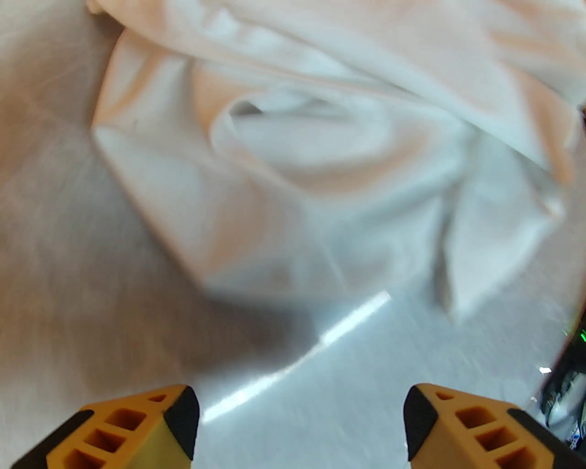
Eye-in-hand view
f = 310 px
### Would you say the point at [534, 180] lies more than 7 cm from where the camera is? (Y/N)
Y.

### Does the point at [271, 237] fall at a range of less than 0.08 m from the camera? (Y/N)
N.

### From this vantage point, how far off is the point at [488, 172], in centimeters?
Its depth is about 15.5 cm.

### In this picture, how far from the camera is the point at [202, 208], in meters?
Somewhere near 0.109 m.

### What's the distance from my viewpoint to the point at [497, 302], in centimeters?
Looks like 16.6 cm.

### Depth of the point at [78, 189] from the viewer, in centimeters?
The camera is 9.3 cm from the point at [78, 189].

